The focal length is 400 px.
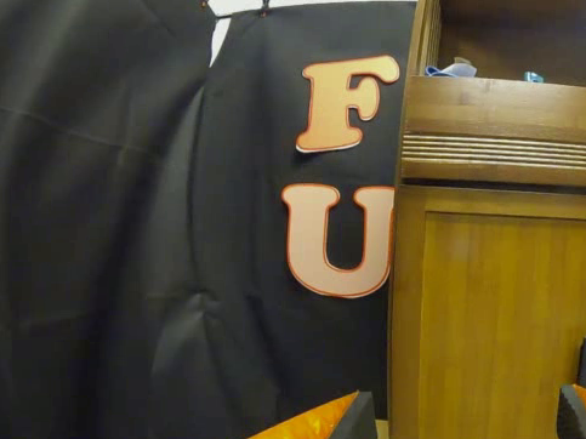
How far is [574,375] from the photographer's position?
0.331 meters

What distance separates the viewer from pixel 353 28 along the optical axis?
104.1cm

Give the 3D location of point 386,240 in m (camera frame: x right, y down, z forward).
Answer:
(0.215, 0.056, 0.879)

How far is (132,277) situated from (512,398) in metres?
0.799

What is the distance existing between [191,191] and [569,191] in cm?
90.0

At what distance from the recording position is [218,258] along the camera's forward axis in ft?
3.364

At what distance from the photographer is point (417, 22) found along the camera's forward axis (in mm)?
473

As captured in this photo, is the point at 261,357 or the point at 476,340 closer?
the point at 476,340

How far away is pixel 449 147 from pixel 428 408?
14.00 inches

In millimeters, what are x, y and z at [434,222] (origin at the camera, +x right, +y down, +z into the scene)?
(156, 4, 407)

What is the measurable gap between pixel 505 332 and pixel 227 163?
87.8 centimetres

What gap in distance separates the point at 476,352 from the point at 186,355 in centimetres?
75.3

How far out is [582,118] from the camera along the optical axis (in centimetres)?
34.0

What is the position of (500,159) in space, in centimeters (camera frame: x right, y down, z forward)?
(22.3, -7.8, 37.6)

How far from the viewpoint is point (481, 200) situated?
1.265 feet

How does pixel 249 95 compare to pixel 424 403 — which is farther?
pixel 249 95

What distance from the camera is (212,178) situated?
1.053m

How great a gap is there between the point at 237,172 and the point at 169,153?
8.06 inches

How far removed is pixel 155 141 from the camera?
0.937 metres

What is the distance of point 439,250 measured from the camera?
1.324 feet

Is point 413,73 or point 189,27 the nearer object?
point 413,73
